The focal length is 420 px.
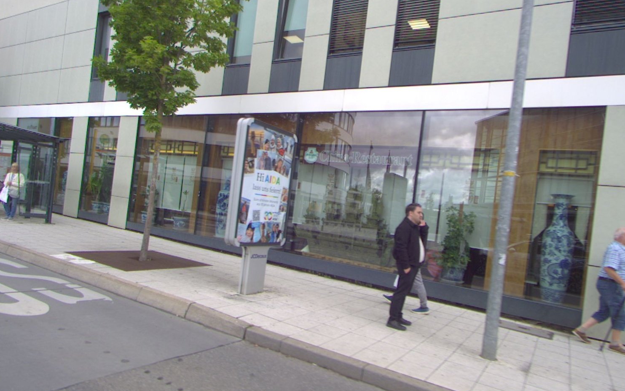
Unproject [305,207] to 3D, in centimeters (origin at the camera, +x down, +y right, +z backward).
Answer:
(29, -16, -1007)

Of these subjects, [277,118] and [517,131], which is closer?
[517,131]

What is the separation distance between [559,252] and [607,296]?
1.12 metres

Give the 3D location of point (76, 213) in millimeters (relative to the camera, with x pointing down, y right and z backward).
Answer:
(609, -8086, -14420)

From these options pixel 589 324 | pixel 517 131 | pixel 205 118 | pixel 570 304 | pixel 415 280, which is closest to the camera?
pixel 517 131

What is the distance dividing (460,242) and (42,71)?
54.5ft

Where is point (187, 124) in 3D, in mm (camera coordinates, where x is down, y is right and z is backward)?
(-1961, -3584, -12129)

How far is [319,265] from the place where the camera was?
9.06m

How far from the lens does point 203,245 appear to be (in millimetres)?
11014

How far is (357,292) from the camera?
7795mm

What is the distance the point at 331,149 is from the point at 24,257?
6.30 m

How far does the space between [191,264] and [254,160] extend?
3403mm

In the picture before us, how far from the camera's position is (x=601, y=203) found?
6449 millimetres

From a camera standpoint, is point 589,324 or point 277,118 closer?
point 589,324

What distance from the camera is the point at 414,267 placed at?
5.54 m

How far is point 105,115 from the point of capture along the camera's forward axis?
45.8 ft

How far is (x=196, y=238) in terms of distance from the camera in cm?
1120

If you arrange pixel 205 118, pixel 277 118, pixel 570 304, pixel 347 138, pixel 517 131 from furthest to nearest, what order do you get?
pixel 205 118
pixel 277 118
pixel 347 138
pixel 570 304
pixel 517 131

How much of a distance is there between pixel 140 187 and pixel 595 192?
11935 millimetres

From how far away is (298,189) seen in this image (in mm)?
10294

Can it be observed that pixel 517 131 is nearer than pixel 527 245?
Yes

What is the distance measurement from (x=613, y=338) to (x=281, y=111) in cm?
770

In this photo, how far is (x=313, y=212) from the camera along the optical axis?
9922 mm
